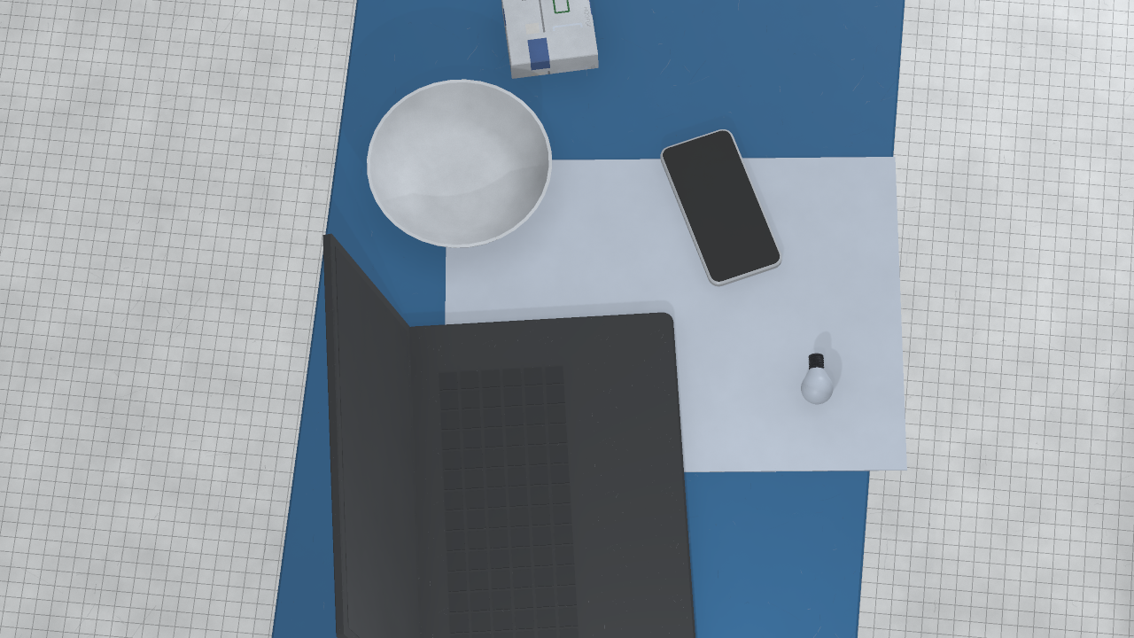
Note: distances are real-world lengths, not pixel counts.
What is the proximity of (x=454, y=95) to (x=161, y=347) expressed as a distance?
35.56 inches

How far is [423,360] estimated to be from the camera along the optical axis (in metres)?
3.576

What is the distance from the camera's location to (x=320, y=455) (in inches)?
140.01

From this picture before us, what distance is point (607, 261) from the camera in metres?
3.623

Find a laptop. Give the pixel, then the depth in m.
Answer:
(503, 473), 3.531 m

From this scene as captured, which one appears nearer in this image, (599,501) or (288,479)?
(599,501)

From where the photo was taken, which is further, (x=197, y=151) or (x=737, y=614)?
(x=197, y=151)

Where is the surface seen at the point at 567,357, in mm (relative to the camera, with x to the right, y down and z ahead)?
(0, 35, 3574)

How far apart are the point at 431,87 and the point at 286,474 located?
860 mm

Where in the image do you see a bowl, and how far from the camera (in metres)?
[459,163], 3.659 metres

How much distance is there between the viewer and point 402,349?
3553 mm

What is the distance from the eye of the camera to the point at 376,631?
3342 mm

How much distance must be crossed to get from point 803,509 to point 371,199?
493 millimetres

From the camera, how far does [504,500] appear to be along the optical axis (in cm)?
352.2

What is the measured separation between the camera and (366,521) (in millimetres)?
3361

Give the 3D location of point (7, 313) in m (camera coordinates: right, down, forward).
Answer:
(-0.628, -0.006, 4.479)

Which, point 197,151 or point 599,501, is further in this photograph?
point 197,151

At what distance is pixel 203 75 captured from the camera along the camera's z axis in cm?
458.9

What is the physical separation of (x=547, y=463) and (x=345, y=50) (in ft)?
3.853
